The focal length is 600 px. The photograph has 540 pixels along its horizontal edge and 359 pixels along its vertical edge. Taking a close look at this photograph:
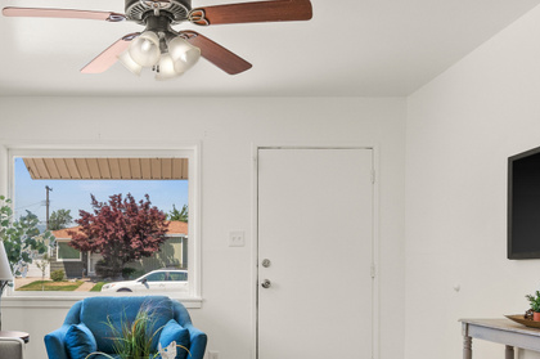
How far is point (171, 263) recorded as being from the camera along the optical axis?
4.80m

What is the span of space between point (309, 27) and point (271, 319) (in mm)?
2242

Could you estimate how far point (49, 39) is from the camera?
3506 millimetres

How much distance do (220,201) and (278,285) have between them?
803 mm

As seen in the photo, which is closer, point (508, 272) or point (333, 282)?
point (508, 272)

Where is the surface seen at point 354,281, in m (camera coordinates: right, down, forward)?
(0.63, 0.82, 4.87)

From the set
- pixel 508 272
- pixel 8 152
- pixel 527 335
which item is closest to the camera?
pixel 527 335

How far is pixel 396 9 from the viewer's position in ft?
11.4

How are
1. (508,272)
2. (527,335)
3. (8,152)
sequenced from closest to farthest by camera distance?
(527,335) < (508,272) < (8,152)

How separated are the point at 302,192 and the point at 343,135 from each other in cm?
56

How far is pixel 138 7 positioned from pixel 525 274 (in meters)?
2.41

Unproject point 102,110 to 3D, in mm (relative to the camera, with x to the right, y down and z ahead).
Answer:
(-1353, -548, 4754)

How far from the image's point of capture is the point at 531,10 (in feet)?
11.7

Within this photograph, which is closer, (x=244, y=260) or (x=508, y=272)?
(x=508, y=272)

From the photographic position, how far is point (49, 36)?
347cm

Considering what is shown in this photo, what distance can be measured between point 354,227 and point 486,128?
134 cm

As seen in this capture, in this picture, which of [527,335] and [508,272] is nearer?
[527,335]

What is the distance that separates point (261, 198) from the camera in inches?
191

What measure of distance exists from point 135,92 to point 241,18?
2329 mm

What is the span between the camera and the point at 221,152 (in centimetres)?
485

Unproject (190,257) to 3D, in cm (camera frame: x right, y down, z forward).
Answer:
(-65, 64, 478)

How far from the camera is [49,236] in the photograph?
15.2ft

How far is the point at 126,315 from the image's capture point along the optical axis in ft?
13.4
